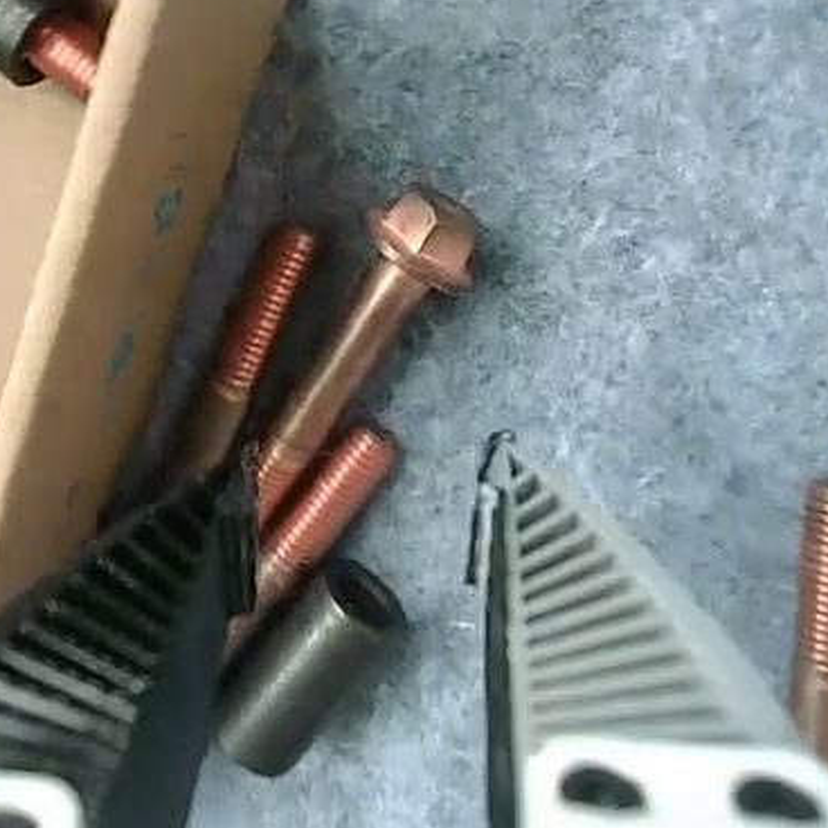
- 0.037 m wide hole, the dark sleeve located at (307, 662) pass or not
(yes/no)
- Yes
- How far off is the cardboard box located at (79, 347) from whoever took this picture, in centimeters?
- The cardboard box located at (79, 347) lies at roughly 13.2 cm from the camera.
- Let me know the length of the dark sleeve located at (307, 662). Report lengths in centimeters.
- Based on the photo, the length of the dark sleeve located at (307, 662) is estimated at 3.8 cm.
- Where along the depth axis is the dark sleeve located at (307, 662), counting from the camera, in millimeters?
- The camera is separated from the dark sleeve located at (307, 662) by 164 mm.
